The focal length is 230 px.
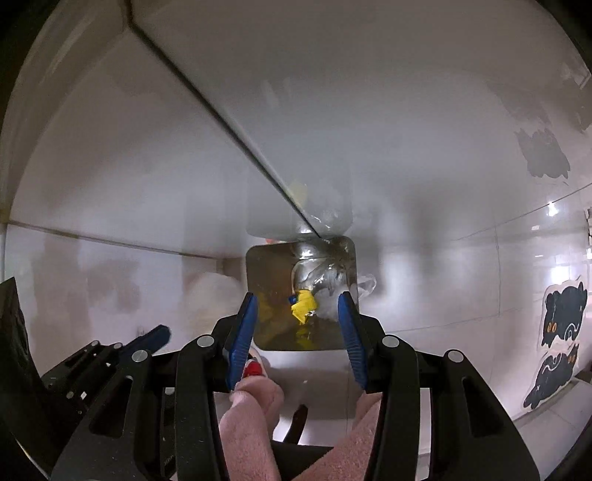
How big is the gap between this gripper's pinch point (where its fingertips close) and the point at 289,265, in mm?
264

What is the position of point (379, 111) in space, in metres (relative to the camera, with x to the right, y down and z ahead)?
(0.036, -0.056, 0.081)

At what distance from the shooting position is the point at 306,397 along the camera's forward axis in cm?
68.8

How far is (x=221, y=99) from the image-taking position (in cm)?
7.2

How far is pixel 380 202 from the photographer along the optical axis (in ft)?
0.69

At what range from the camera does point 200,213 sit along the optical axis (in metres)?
0.22

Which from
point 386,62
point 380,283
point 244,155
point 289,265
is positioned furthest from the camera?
point 380,283

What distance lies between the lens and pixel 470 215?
0.26m

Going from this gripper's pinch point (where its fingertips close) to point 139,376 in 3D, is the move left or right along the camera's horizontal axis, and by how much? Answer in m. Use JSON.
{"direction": "left", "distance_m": 0.050}

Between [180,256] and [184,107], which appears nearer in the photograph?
[184,107]

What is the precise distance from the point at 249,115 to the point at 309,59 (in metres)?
0.04

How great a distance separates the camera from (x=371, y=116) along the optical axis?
0.279 ft

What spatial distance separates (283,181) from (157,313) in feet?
1.58

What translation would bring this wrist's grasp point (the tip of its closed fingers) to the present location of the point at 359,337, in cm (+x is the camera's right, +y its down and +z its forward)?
(2.5, 0.1, -4.6)

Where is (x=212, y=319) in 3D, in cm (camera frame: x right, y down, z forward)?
(-27.4, 25.3, 69.0)

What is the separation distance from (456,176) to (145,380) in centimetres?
21.3

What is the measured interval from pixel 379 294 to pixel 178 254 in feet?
1.98

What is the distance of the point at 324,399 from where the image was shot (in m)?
0.67

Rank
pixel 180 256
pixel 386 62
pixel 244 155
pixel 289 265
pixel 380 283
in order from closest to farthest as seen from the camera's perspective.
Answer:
pixel 386 62 → pixel 244 155 → pixel 289 265 → pixel 180 256 → pixel 380 283

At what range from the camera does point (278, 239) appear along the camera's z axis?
1.333 ft

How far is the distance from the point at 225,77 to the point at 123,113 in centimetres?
4.9

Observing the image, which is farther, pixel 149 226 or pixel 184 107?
pixel 149 226

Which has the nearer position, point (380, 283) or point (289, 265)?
point (289, 265)

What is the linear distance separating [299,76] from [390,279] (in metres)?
0.70

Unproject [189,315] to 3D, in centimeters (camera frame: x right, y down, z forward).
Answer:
(-30.0, 20.6, 57.4)

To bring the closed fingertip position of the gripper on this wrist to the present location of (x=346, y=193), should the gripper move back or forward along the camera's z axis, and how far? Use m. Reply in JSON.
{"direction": "forward", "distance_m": 0.057}

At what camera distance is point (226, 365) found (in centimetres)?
6.8
